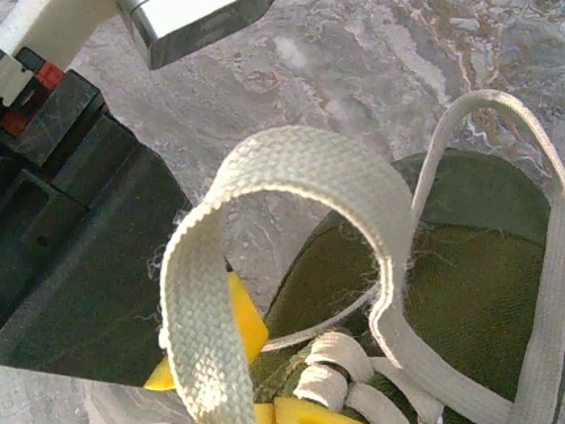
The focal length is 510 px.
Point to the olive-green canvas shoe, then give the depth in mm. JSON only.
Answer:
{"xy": [463, 299], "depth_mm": 158}

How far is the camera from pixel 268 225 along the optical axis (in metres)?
0.249

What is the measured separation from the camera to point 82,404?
0.226 meters

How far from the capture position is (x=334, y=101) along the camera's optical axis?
0.278m

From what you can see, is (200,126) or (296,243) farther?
(200,126)

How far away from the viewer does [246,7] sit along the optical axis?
14.4 centimetres

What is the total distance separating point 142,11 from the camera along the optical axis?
131mm

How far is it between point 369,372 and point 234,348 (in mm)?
80

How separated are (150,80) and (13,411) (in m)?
0.207

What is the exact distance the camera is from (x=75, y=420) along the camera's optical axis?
0.222 metres

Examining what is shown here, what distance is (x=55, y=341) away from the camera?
0.368ft

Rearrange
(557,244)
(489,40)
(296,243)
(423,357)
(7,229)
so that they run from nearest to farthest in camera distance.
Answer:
(7,229)
(423,357)
(557,244)
(296,243)
(489,40)

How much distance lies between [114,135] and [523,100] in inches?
8.01

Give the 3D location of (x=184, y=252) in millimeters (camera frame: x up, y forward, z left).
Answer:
(-5, 66, 13)

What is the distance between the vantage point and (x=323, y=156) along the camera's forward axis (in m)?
0.068

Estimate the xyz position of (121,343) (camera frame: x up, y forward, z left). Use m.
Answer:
(-0.031, 0.118, 0.038)

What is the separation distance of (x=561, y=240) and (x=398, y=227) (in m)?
0.124

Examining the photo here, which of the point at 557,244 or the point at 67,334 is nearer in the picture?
the point at 67,334
